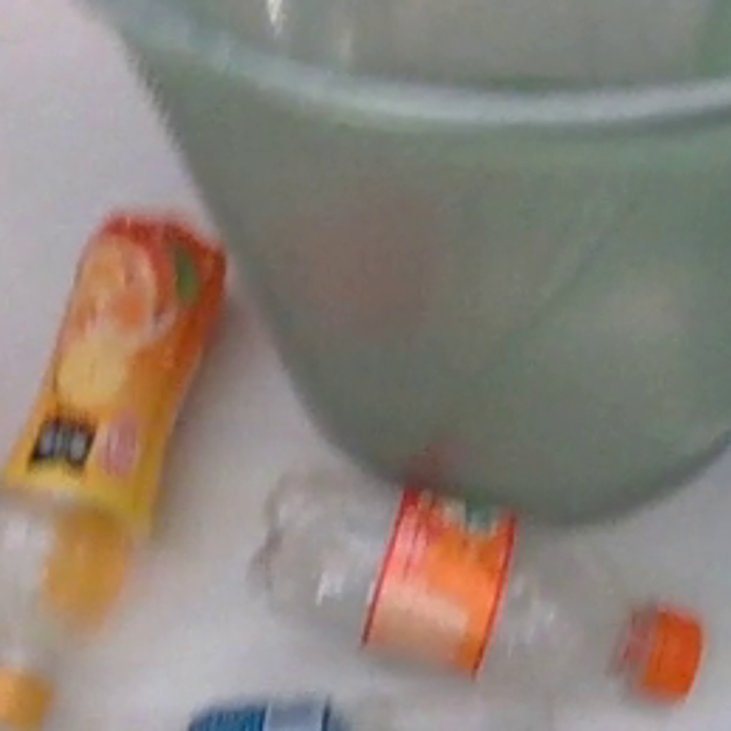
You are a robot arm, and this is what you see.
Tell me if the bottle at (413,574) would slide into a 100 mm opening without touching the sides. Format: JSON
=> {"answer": true}
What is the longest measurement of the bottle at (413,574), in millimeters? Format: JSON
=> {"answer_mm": 152}
